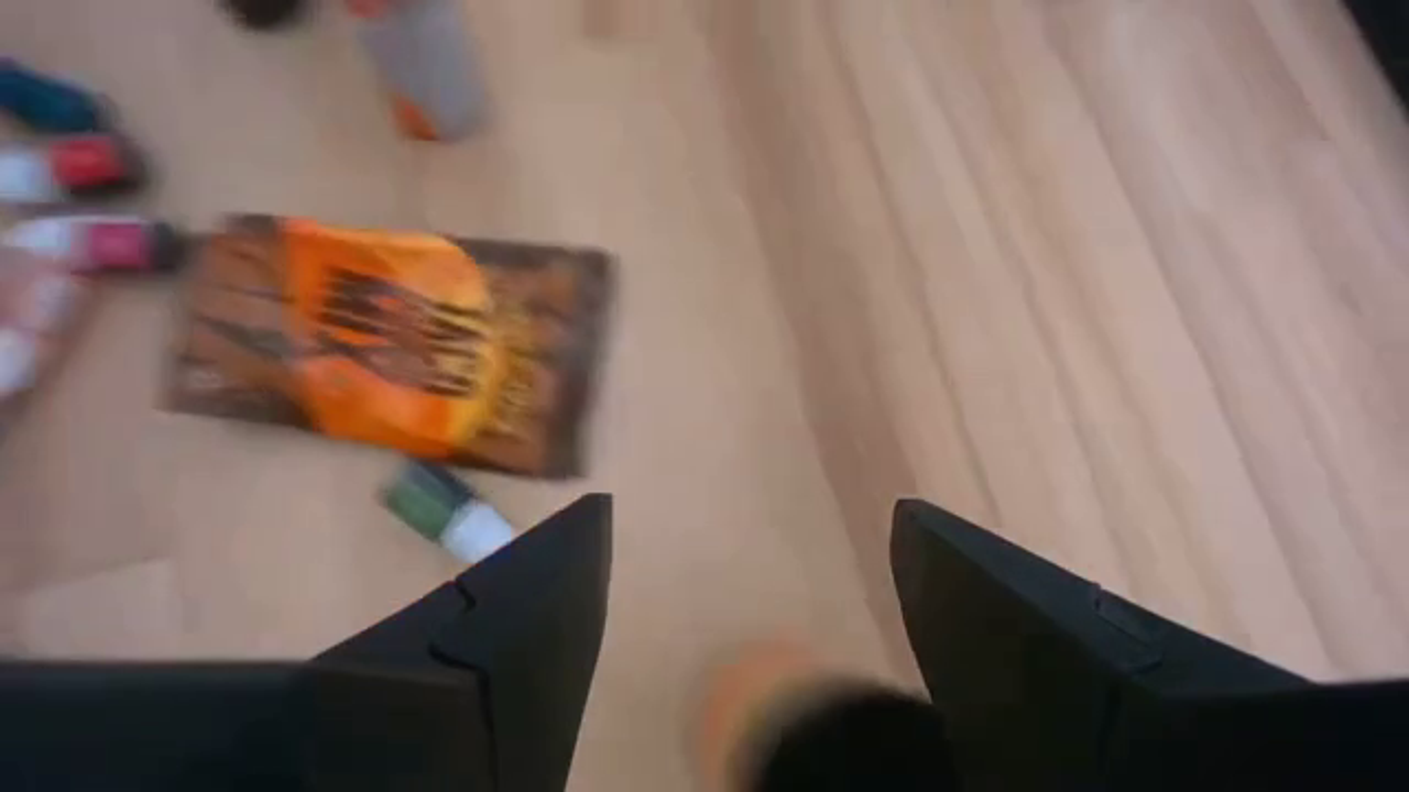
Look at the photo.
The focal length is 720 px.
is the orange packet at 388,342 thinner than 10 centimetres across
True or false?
True
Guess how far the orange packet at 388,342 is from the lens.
About 22.4 centimetres
